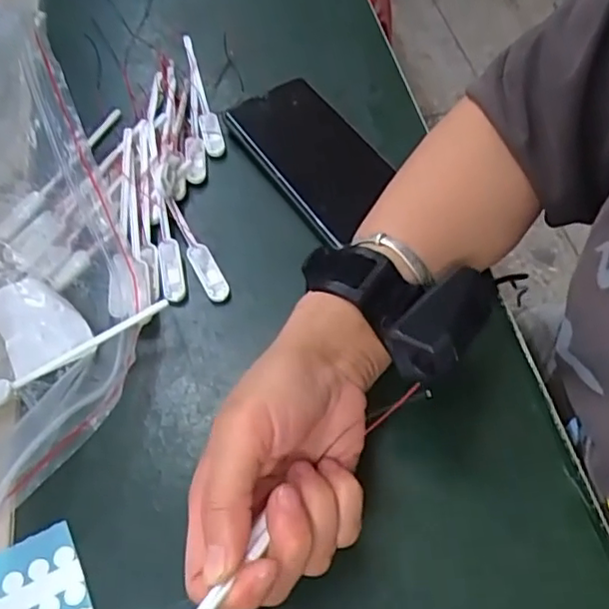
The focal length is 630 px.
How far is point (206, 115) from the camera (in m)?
0.51
